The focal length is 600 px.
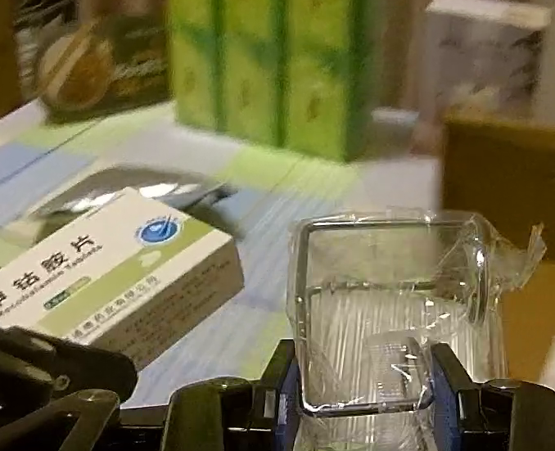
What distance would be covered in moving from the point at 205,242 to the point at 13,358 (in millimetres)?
101

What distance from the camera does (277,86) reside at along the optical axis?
684mm

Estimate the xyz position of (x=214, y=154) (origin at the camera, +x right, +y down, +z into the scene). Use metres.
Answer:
(-0.074, -0.082, 0.712)

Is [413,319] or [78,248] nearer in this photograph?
[413,319]

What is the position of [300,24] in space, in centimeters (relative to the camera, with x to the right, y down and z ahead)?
(2.2, -21.4, 63.5)

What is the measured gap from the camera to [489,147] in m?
0.484

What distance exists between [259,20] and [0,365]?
59.1 cm

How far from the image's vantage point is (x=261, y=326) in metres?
0.457

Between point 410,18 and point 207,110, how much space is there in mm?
984

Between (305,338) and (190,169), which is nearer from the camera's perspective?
(305,338)

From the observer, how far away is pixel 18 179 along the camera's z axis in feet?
2.128

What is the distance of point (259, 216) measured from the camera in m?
0.591

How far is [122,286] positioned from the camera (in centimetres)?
21.1

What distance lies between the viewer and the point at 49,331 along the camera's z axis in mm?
197

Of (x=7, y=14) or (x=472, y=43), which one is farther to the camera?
(x=7, y=14)

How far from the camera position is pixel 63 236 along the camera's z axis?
0.794 ft

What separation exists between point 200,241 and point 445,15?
1.672ft
